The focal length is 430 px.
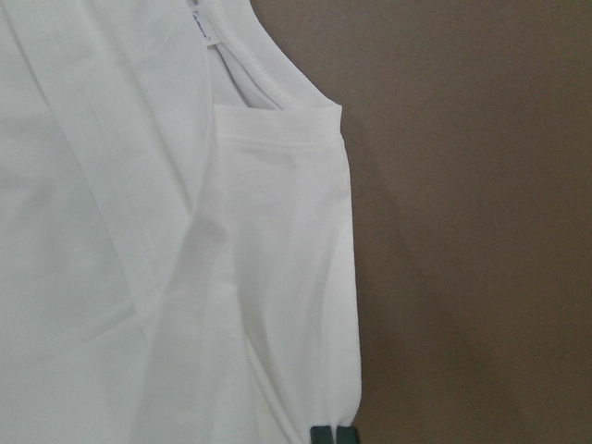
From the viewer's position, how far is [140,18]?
263 mm

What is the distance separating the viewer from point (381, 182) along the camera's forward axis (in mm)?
242

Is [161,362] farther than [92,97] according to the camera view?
No

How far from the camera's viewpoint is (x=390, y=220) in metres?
0.24

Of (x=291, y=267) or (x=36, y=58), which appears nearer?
(x=291, y=267)

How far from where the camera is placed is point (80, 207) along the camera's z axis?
0.24 meters

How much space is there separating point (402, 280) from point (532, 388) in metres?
0.08

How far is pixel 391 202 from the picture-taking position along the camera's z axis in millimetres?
239

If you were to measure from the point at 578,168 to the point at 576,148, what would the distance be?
12mm

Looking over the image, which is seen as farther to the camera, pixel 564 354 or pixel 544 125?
pixel 544 125

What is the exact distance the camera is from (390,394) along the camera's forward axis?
0.715ft

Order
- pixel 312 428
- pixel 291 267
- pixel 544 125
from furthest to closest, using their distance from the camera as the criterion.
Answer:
1. pixel 544 125
2. pixel 291 267
3. pixel 312 428

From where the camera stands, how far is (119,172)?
0.791 feet

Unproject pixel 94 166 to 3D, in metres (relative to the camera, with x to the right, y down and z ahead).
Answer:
(-0.115, -0.031, 0.244)

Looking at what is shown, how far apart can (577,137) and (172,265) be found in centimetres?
23.8

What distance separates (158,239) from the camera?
232 mm

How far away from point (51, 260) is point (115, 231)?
39mm

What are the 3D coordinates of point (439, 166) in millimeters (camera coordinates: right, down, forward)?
(81, -30, 243)

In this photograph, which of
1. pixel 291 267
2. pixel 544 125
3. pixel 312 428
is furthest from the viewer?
pixel 544 125

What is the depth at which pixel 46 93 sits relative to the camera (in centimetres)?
25.3

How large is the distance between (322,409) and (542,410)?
0.391 feet

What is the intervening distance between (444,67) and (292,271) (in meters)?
0.15

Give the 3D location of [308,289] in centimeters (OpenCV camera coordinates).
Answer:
(0.6, 3.3, 20.9)
